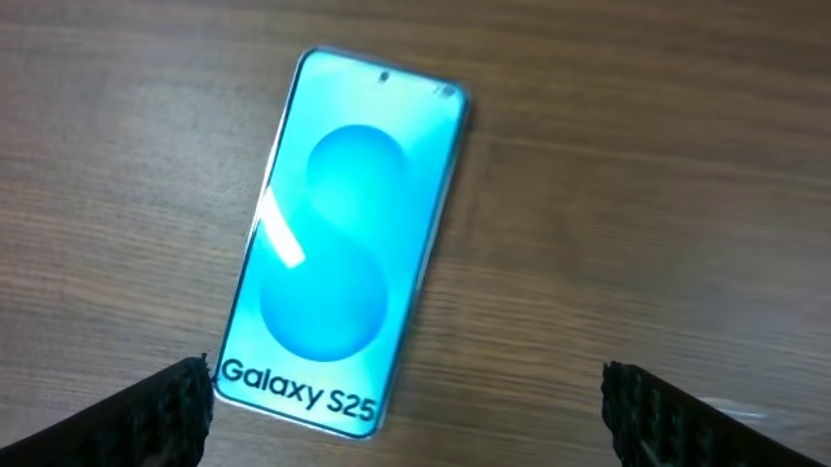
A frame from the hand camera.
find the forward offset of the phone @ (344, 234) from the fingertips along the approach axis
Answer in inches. 3.1
